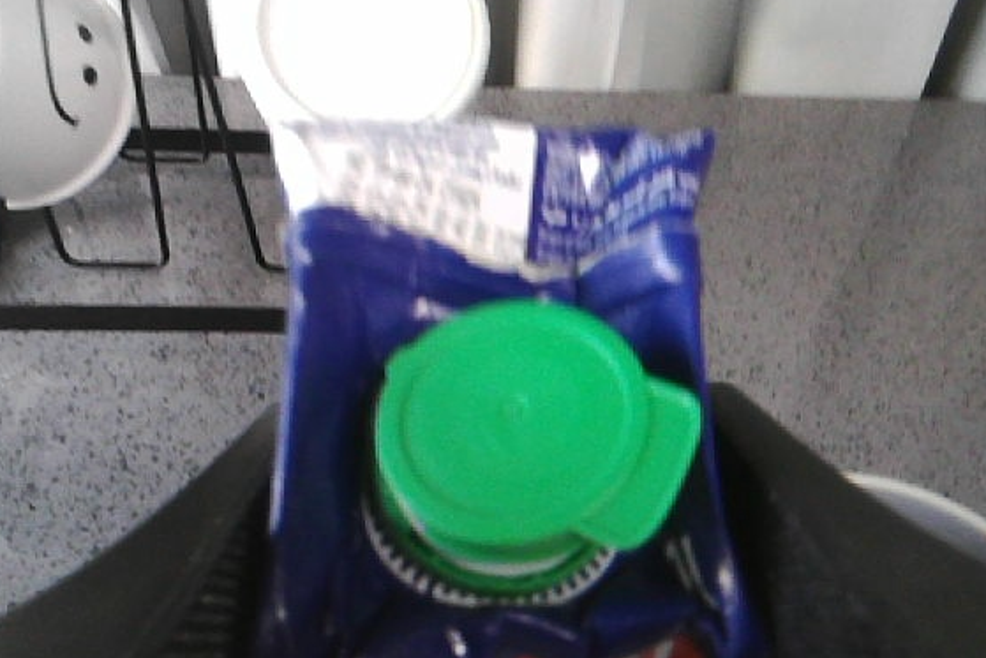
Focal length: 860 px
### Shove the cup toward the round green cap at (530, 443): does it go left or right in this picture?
right

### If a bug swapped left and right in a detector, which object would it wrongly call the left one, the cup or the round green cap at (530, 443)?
the round green cap

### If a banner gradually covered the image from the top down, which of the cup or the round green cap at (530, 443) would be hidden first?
the cup

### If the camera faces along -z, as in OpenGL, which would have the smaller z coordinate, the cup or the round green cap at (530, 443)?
the cup

